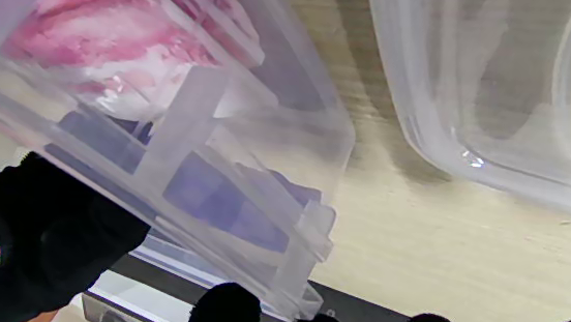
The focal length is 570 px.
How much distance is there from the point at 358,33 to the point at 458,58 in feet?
0.087

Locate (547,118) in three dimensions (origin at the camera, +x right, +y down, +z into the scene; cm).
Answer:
(6.4, -1.0, 14.4)

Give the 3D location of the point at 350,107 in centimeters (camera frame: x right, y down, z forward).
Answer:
(2.1, -1.7, 18.5)

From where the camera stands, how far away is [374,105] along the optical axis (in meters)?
0.179

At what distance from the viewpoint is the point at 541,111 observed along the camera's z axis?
14.3 cm

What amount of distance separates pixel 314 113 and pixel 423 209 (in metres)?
0.096

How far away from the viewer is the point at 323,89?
16.9cm

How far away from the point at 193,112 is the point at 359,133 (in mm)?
98

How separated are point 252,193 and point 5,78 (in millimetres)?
58

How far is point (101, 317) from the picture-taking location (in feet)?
1.993

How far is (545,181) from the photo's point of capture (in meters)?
0.169

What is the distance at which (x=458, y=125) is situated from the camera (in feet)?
0.534

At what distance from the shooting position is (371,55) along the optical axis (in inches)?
6.14

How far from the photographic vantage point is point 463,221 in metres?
0.234

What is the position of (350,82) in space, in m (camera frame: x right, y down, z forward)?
(0.019, -0.024, 0.172)

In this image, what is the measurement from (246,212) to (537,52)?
0.234ft

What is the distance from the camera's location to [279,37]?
0.149m
